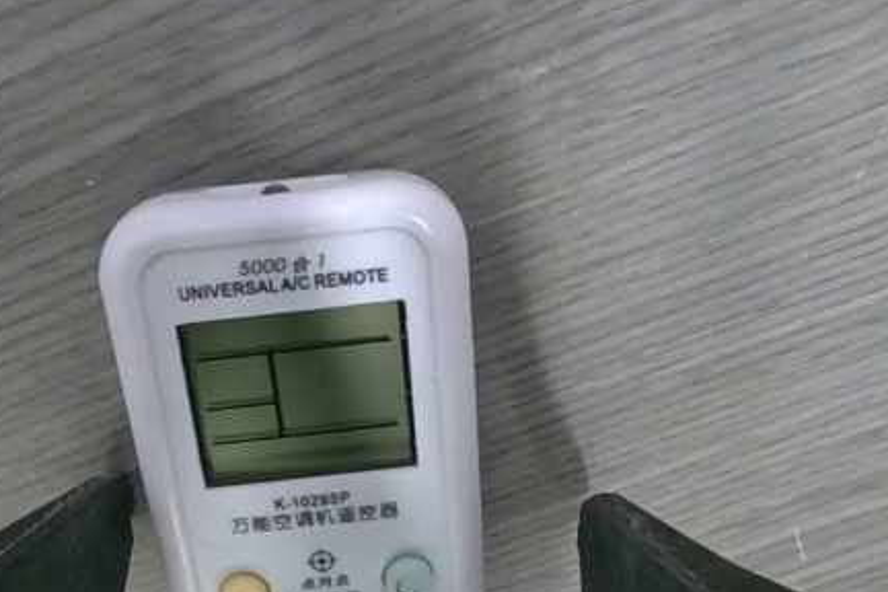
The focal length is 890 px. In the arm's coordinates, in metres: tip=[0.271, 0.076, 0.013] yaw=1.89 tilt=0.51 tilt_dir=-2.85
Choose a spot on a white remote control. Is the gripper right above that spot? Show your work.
White remote control: pixel (288, 307)
Spot straight below the gripper: (350, 508)
Offset right in the picture ~ -0.008 m
Offset up in the picture ~ 0.039 m
Picture right, in the arm's axes = (cos(yaw), sin(yaw)) = (cos(1.89), sin(1.89)) = (-0.314, 0.949)
Picture up, in the arm's axes = (-sin(yaw), cos(yaw)) = (-0.949, -0.314)
Move = offset right * picture right + offset up * picture up = -0.008 * (-0.314, 0.949) + 0.039 * (-0.949, -0.314) = (-0.034, -0.020) m
New position = tip + move = (0.271, 0.076) + (-0.034, -0.020) = (0.237, 0.056) m
Length of the move = sqrt((-0.034)**2 + (-0.020)**2) = 0.039 m
Lined up (within 0.02 m)? 0.039 >= 0.02, so no
